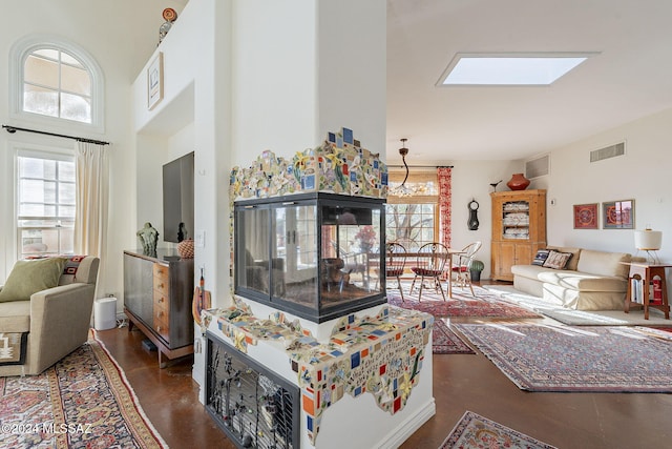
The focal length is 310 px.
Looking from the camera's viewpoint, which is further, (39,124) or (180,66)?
(39,124)

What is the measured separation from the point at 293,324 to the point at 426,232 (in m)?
5.83

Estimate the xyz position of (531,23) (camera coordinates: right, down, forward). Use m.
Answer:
(1.45, -1.48, 2.27)

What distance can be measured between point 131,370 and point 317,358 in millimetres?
2095

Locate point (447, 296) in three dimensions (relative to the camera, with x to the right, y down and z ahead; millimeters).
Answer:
(1852, 1182, 5102)

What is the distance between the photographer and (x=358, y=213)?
69.0 inches

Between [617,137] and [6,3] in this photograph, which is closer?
[6,3]

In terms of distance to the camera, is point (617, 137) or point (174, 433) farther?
point (617, 137)

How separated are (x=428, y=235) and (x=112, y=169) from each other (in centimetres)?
590

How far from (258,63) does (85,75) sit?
10.4ft

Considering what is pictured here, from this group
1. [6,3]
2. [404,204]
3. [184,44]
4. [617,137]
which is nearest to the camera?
[184,44]

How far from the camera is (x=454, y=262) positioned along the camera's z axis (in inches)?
270

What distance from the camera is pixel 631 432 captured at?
71.6 inches

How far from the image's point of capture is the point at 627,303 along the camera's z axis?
4109 mm

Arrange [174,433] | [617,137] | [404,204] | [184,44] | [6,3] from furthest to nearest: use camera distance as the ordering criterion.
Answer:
1. [404,204]
2. [617,137]
3. [6,3]
4. [184,44]
5. [174,433]

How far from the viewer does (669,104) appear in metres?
3.81

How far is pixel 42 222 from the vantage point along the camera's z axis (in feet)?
11.4

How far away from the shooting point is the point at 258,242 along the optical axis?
6.48 ft

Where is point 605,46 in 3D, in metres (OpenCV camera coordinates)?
(2.24, -1.48, 2.56)

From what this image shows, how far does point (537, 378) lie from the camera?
7.95 ft

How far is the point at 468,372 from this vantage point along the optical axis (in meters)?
2.54

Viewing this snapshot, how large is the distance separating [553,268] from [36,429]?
6.39m

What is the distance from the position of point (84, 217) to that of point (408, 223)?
225 inches
